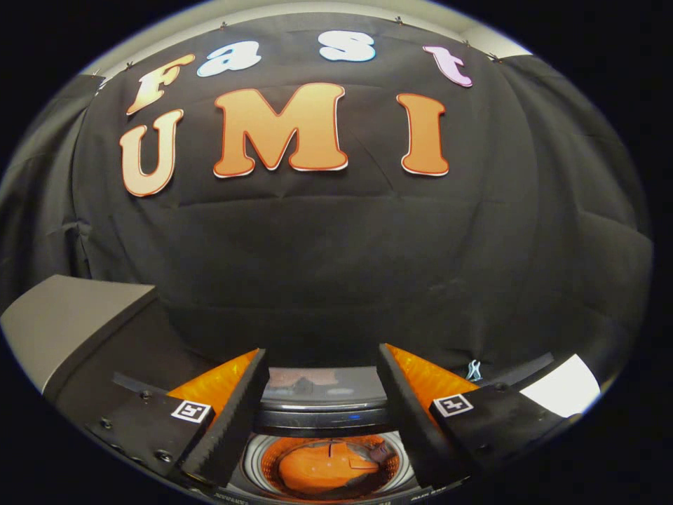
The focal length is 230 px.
> Is the camera more than 16 inches away from the spot at pixel 467,254? Yes or no?
yes
> distance from the spot at pixel 467,254 to the spot at pixel 283,292? Reply in plain English.
It comes to 25.8 inches.
> nearer the camera? the spot at pixel 214,363 or the spot at pixel 207,221
Reply in plain English.
the spot at pixel 207,221
